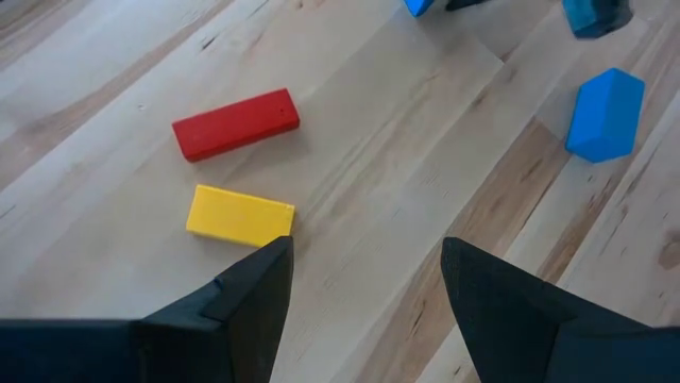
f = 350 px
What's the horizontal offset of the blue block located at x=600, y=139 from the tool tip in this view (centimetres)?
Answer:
Probably 17.5 cm to the right.
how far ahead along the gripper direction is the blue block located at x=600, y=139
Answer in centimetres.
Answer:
Close to 14.8 cm.
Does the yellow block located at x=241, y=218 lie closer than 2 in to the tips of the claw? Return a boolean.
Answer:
False
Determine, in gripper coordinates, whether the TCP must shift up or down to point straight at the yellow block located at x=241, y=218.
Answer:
Go down.
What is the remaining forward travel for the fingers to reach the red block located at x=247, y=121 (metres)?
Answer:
0.125 m forward.
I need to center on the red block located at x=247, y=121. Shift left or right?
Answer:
It's left for the red block located at x=247, y=121.
